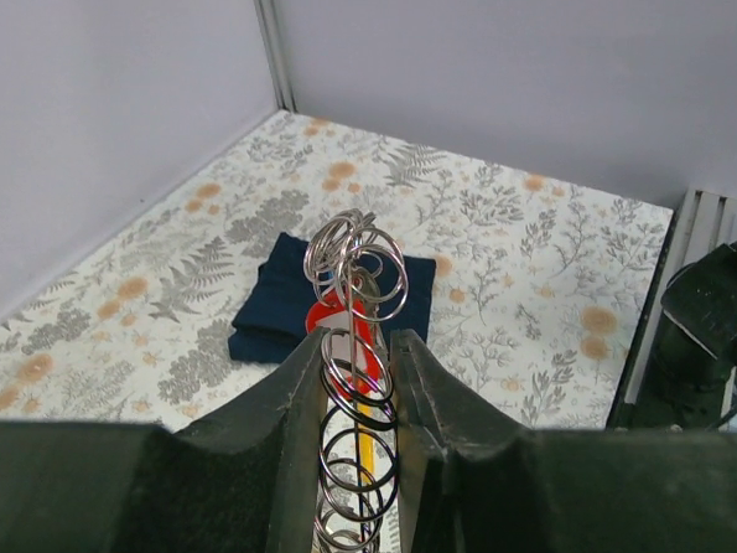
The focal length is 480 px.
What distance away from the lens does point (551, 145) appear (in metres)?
0.758

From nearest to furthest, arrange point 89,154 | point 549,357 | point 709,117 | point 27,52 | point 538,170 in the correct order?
1. point 549,357
2. point 27,52
3. point 709,117
4. point 89,154
5. point 538,170

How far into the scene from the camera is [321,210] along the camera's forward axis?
2.388 ft

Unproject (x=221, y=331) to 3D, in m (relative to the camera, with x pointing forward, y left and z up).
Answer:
(0.586, 0.180, -0.067)

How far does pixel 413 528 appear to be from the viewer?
89 mm

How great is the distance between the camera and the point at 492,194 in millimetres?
716

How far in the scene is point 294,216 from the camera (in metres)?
0.722

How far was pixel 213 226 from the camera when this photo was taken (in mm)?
726

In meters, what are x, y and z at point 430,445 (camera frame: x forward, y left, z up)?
(0.067, -0.009, -0.024)

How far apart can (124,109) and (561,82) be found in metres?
0.637

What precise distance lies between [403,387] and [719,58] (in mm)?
684

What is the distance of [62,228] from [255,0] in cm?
50.3

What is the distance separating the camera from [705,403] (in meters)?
0.456

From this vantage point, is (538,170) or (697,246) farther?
(538,170)

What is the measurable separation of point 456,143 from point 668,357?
0.512 metres

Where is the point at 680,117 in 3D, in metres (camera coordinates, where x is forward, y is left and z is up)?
(0.634, -0.416, 0.212)

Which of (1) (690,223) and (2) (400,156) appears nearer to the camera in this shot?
(1) (690,223)

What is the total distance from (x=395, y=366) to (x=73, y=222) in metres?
0.733

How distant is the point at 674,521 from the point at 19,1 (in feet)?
2.461

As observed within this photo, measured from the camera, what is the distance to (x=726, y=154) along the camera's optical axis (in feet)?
2.082

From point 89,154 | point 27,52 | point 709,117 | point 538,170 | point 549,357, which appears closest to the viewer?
point 549,357

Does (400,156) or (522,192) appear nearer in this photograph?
(522,192)

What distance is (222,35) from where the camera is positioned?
2.650 feet
